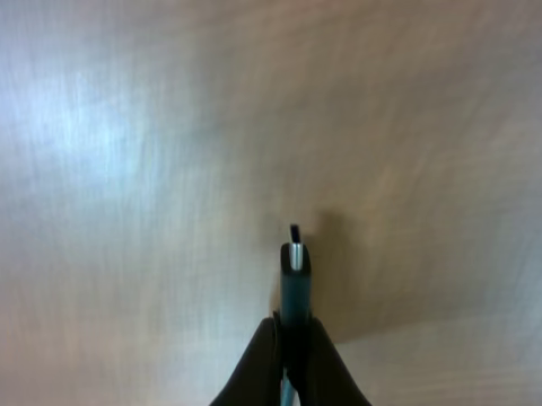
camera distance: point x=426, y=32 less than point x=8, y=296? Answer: yep
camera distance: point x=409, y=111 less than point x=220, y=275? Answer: yep
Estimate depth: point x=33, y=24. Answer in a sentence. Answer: The depth of point x=33, y=24 is 0.085 m.
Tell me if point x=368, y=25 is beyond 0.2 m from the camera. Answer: nope
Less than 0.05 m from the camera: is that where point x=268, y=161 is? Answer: nope
